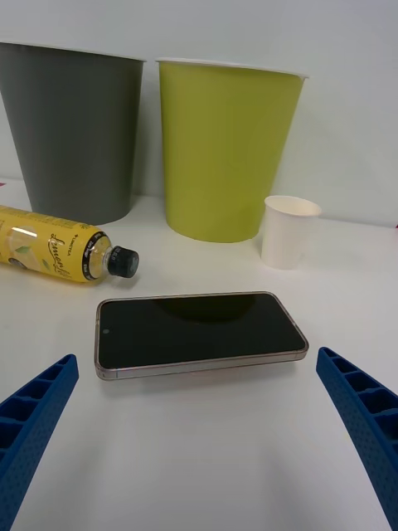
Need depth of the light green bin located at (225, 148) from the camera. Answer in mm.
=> 414 millimeters
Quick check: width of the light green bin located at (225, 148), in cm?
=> 16.8 centimeters
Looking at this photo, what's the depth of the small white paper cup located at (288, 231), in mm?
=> 401 millimeters
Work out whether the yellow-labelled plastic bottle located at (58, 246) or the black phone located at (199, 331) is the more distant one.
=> The yellow-labelled plastic bottle
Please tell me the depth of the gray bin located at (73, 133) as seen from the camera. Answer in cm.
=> 41.9 centimeters
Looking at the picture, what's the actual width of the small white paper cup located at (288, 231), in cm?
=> 6.1 centimeters
